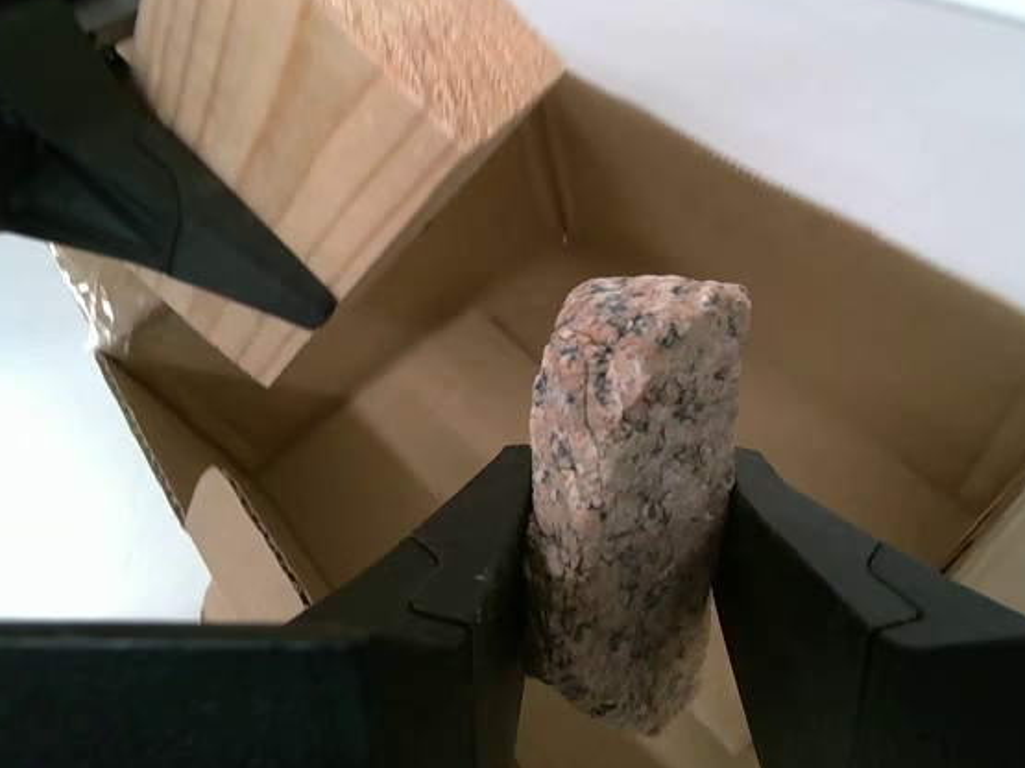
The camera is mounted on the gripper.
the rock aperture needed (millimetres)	24
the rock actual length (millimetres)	57
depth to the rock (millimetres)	79
